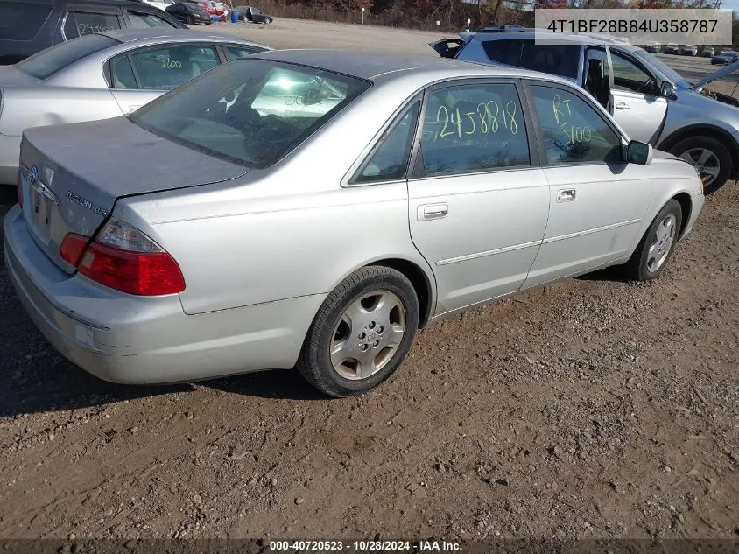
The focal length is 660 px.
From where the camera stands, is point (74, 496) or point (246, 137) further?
point (246, 137)

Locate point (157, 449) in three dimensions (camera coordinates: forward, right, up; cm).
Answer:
(291, -93, -76)

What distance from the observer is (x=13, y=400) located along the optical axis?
3124 millimetres

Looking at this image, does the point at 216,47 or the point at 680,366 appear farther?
the point at 216,47

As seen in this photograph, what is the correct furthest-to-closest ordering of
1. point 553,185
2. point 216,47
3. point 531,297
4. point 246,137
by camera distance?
point 216,47, point 531,297, point 553,185, point 246,137

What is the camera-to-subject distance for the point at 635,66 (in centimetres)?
786

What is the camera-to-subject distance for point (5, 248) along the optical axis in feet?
10.8

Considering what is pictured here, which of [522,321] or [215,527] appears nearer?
[215,527]

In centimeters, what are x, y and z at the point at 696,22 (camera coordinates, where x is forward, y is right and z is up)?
(1704, 843, 657)

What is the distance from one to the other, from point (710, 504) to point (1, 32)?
7.45 meters

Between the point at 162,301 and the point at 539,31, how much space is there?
706 centimetres

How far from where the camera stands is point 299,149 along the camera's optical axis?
292 cm

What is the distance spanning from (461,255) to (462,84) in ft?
3.06

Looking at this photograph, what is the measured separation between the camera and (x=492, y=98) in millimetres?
3728

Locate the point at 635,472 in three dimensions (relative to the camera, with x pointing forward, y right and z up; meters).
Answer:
(3.03, 1.22, -0.89)

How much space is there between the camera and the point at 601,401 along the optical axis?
357cm

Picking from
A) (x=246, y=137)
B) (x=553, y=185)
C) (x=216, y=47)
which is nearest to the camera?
(x=246, y=137)

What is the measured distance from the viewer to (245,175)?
2.80 metres

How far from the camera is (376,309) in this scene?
129 inches

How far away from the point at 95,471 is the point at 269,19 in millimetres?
41497

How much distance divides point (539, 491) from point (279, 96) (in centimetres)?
230

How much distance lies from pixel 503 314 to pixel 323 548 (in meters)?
2.41

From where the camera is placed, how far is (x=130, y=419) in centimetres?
309
